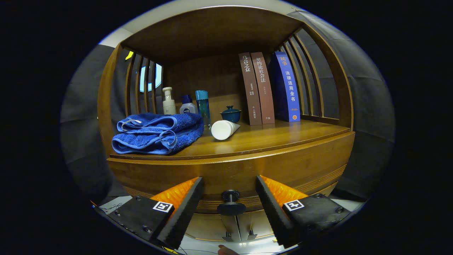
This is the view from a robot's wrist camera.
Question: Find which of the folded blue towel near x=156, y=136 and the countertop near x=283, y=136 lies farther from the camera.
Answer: the countertop

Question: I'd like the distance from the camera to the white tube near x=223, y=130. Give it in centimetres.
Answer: 21 centimetres

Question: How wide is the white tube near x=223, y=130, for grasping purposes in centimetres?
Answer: 5 centimetres

